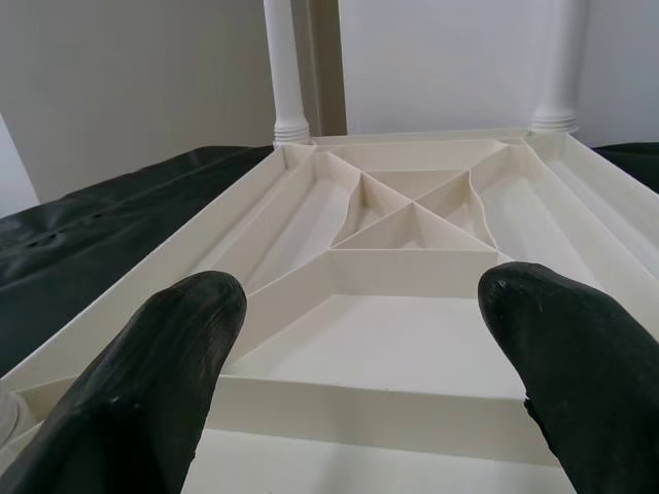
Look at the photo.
### What's the difference between how far point (524, 38) is and how far point (192, 416) is from the camera?
Approx. 38.1 centimetres.

### closer to camera: point (473, 195) or point (368, 410)?
Point (368, 410).

### How far off is point (368, 410) from point (524, 38)?
Approx. 46.3 centimetres.

